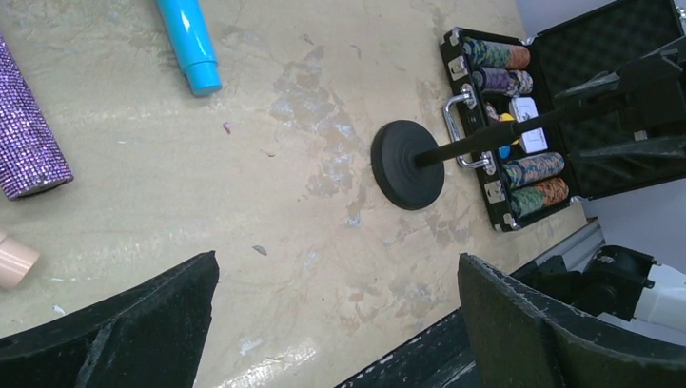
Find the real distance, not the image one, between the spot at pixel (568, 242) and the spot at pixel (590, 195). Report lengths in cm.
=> 9.0 centimetres
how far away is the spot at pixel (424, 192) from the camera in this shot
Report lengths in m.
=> Estimated at 0.489 metres.
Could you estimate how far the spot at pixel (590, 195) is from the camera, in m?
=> Roughly 0.678 metres.
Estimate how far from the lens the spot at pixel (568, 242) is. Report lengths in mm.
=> Approximately 700 millimetres.
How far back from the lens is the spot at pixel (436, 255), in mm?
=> Its depth is about 495 millimetres.
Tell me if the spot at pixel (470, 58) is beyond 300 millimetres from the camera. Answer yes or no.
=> yes
